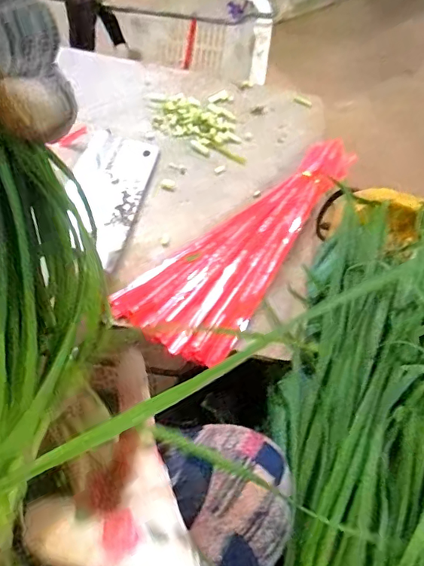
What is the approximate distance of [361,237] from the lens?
54.0cm

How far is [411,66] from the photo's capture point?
1496 mm

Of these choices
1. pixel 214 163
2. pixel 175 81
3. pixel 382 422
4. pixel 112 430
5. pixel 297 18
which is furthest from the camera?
pixel 297 18

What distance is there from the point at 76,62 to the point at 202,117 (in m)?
0.201

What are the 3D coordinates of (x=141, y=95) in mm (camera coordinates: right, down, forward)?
(-98, -258, 686)

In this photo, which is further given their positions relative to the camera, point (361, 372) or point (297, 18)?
point (297, 18)

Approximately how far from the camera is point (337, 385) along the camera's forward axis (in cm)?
45.1

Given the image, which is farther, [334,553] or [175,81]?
[175,81]

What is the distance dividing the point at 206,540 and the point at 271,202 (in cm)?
37.1

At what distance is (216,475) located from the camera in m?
0.338

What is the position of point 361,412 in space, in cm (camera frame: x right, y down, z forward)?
(12.9, 11.2, 42.8)

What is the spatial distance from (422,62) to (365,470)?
1451 mm

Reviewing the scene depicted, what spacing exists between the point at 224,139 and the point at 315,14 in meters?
1.119

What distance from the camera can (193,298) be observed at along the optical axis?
49.8 centimetres

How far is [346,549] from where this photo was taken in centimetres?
37.7

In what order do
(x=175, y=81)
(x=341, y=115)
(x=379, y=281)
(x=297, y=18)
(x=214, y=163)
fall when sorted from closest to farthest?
(x=379, y=281) → (x=214, y=163) → (x=175, y=81) → (x=341, y=115) → (x=297, y=18)

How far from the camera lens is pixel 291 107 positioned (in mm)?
708

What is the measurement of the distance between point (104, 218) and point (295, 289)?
224 mm

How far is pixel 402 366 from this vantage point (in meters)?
0.438

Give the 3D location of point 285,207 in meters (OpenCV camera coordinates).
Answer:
(0.082, -0.085, 0.566)

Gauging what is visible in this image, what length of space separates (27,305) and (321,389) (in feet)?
1.056

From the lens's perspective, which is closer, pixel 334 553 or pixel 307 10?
pixel 334 553

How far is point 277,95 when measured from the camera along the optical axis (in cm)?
72.2
